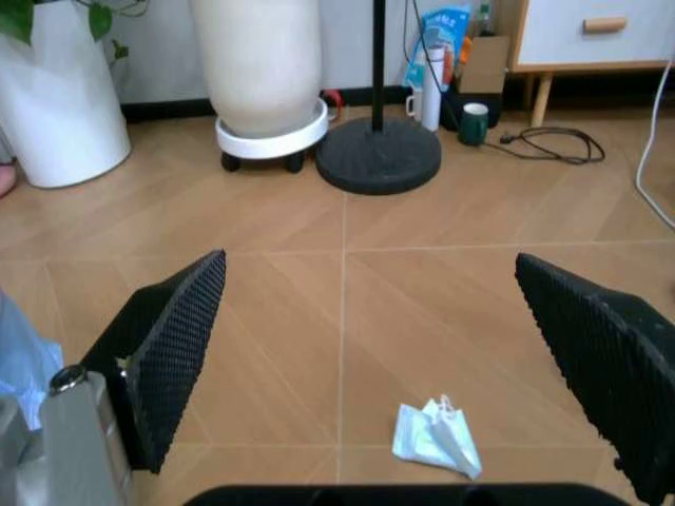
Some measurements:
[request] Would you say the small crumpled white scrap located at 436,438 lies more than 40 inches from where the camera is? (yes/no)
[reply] No
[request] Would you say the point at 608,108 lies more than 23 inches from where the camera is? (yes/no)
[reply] Yes
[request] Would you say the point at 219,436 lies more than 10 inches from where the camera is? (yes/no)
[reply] Yes
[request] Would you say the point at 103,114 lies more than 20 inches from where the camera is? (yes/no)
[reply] Yes
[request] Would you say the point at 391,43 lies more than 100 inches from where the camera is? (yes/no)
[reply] No
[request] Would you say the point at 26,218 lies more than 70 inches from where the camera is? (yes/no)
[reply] No
